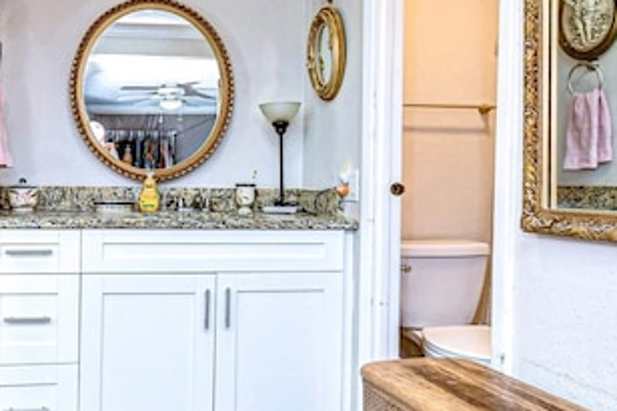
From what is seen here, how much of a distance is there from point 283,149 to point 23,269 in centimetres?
140

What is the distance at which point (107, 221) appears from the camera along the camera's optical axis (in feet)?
7.53

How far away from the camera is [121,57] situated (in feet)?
9.59

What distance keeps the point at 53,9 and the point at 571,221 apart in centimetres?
241

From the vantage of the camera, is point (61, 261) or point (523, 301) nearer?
point (523, 301)

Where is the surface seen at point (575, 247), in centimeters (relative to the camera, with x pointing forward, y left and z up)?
(142, -54, -8)

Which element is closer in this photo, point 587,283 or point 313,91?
point 587,283

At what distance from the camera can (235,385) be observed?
2.47 m

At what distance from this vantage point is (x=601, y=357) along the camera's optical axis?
1357 mm

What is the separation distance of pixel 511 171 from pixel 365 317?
3.39 feet

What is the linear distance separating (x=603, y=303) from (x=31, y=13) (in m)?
2.56

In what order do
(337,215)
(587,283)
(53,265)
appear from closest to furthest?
(587,283), (53,265), (337,215)

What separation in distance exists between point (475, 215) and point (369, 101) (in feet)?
4.14

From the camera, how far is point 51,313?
2260mm

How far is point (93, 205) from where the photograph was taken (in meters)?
2.88

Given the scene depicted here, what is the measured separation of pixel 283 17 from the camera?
10.3 feet

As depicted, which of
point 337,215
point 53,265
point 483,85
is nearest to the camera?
point 53,265

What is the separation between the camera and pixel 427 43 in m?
3.28

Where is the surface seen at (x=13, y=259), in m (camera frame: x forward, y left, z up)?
(2.21, 1.06, -0.19)

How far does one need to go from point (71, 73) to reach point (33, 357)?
1.32 metres

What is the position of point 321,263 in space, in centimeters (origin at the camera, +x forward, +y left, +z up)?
(256, -4, -22)

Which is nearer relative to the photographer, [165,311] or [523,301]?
[523,301]

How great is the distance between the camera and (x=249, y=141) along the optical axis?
3130 mm
